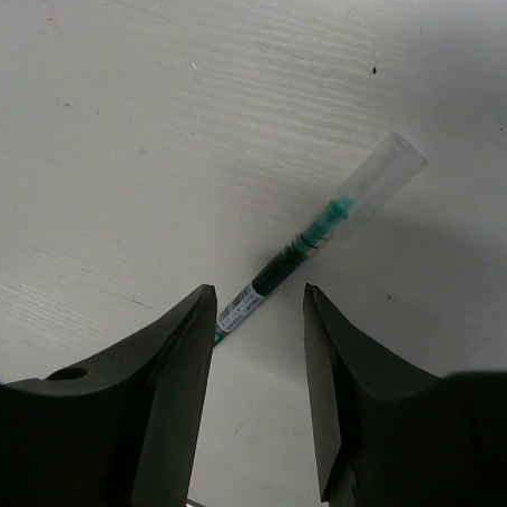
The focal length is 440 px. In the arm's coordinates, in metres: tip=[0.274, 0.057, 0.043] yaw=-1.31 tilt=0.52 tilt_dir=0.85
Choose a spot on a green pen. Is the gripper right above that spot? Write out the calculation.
Green pen: pixel (312, 239)
Spot straight below the gripper: (283, 257)
Gap right in the picture ≈ 0.011 m
Gap up in the picture ≈ 0.010 m
Picture right, in the arm's axes = (cos(yaw), sin(yaw)) = (cos(-1.31), sin(-1.31)) = (0.258, -0.966)
Picture up, in the arm's axes = (-sin(yaw), cos(yaw)) = (0.966, 0.258)
Move = gap right × picture right + gap up × picture up = 0.011 × (0.258, -0.966) + 0.010 × (0.966, 0.258) = (0.012, -0.008) m
Goal = tip + move = (0.274, 0.057) + (0.012, -0.008) = (0.286, 0.049) m
Length of the move = √(0.012² + (-0.008)²) = 0.014 m
Lined up (within 0.02 m)? 0.014 < 0.02, so yes
